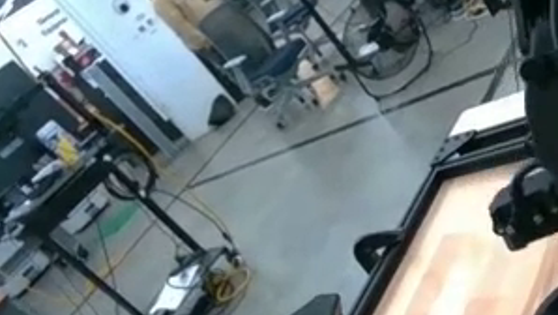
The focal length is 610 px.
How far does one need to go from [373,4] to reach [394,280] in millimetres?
3875

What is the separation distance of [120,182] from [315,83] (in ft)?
6.53

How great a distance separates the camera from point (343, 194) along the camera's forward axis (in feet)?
11.23

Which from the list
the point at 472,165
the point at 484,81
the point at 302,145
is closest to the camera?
the point at 472,165

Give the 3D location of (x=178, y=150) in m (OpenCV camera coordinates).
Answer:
(-0.934, -0.049, 6.264)

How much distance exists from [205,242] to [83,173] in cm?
96.0

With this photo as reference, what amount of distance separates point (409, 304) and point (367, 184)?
8.746 ft

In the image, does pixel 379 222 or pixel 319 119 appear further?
pixel 319 119

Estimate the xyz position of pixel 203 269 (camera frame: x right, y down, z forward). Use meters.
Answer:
(-0.407, 0.624, 3.491)

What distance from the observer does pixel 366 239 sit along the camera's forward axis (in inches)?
31.04

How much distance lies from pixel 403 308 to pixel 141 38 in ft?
18.33

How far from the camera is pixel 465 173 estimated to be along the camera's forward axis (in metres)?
0.81

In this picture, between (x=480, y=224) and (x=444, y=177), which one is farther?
(x=444, y=177)

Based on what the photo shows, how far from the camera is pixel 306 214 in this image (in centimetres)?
356.3

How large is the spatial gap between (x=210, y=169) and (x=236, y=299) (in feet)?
7.66

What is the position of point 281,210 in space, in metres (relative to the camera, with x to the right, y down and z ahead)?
(0.028, 0.336, 3.865)

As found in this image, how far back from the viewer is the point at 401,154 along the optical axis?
10.777ft

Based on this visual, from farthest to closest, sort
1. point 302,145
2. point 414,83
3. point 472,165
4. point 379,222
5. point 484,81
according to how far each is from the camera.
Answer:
1. point 302,145
2. point 414,83
3. point 484,81
4. point 379,222
5. point 472,165

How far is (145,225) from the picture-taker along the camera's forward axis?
5.02 m

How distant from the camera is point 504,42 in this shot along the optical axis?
350.5cm

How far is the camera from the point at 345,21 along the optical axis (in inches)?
189.70

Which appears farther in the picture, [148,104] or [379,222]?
[148,104]

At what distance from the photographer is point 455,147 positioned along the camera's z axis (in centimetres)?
84.7
